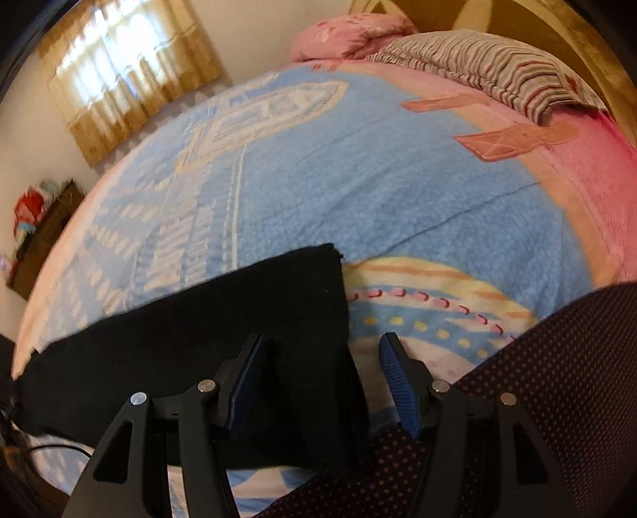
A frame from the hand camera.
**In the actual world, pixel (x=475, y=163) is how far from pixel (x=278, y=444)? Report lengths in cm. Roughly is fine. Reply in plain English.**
As the crow flies, pixel (x=475, y=163) to pixel (x=278, y=444) is 25 centimetres.

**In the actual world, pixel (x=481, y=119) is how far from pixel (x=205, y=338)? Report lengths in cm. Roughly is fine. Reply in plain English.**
As the crow flies, pixel (x=481, y=119) to pixel (x=205, y=338) is 36 centimetres.

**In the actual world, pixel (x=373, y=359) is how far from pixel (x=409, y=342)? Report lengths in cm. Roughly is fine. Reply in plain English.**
As the crow flies, pixel (x=373, y=359) to pixel (x=409, y=342) is 2 centimetres.

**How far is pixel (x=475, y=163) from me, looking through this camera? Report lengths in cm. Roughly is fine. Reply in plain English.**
Along the camera's viewing axis, pixel (x=475, y=163) is 17 centimetres out.

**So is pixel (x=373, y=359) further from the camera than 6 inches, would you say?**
no

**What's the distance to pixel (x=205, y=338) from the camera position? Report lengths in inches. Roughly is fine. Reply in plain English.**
Relative to the camera, pixel (x=205, y=338) sits at a depth of 5 inches.

